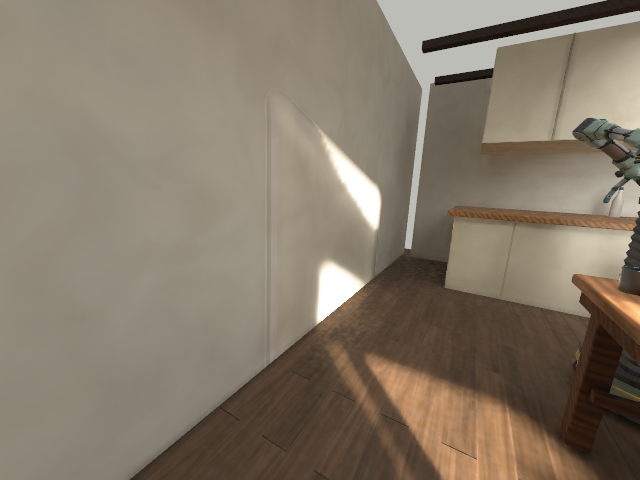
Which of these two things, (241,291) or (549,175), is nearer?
(241,291)

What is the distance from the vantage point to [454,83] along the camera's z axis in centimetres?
379.6

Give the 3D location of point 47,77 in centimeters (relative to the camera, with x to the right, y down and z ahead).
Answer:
(-68.5, -40.9, 65.8)

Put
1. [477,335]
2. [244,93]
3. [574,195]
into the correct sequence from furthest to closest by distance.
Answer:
1. [574,195]
2. [477,335]
3. [244,93]

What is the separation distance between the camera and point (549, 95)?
2.567 metres

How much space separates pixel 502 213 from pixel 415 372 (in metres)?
2.068

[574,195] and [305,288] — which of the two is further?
[574,195]

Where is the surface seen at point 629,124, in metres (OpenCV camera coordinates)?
(2.760, -1.030, 2.334)

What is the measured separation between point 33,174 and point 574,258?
11.791 feet

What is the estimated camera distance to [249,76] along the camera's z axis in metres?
1.200

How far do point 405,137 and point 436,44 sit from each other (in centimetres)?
113.3

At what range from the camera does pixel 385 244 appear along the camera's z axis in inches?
141.03

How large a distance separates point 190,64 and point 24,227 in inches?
28.91

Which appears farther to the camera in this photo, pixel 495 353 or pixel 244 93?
pixel 495 353

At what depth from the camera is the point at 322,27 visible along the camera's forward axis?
163.5cm

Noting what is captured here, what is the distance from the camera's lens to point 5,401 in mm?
673

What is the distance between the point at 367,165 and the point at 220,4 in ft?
5.935

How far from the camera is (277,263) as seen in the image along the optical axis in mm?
1572

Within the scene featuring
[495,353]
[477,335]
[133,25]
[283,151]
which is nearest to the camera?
[133,25]

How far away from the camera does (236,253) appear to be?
4.202 feet

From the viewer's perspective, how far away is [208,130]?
1.060m

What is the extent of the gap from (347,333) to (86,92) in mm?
1928

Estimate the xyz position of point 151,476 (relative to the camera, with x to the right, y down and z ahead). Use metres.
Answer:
(-0.639, 0.897, 0.993)
